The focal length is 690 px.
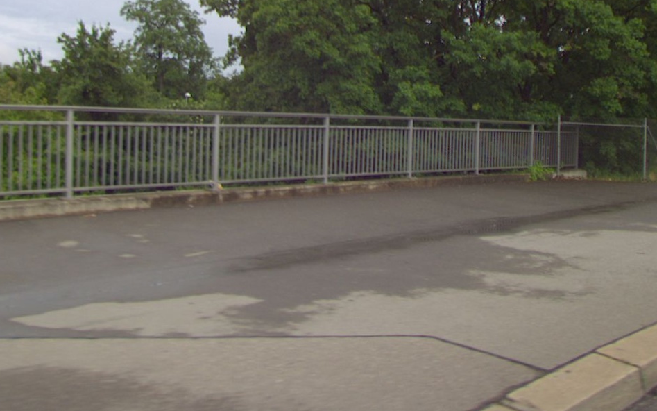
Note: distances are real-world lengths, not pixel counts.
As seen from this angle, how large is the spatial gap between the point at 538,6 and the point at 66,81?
2409 centimetres

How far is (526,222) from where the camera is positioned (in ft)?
31.4

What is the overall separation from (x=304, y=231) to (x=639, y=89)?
12647 millimetres

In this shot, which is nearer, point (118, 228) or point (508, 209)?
point (118, 228)

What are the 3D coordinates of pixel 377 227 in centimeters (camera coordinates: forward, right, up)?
(862, 58, -25)

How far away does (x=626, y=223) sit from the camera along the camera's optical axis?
9.66 m

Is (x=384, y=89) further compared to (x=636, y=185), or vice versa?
(x=384, y=89)

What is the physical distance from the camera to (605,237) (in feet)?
27.6

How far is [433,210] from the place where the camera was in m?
10.5

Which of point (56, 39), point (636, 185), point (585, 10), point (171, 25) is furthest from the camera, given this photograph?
point (171, 25)

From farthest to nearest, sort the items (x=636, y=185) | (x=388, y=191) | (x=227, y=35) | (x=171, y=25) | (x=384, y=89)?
(x=171, y=25) > (x=227, y=35) > (x=384, y=89) > (x=636, y=185) > (x=388, y=191)

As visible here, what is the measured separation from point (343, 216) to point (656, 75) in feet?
37.0

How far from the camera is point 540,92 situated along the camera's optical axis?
21.5 metres

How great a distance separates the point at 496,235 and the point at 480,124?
10380mm

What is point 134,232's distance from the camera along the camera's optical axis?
294 inches

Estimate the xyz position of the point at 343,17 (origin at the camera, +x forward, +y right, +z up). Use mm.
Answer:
(15645, 328, 4179)

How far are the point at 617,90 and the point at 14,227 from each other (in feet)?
47.6

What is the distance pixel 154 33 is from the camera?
67.8 meters

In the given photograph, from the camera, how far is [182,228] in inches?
314

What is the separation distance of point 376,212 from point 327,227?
5.21 ft

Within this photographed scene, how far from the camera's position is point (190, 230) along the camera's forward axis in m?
7.74

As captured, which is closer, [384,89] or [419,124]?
[419,124]

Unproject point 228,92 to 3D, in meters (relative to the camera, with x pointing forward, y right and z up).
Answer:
(21.52, -3.18, 3.44)
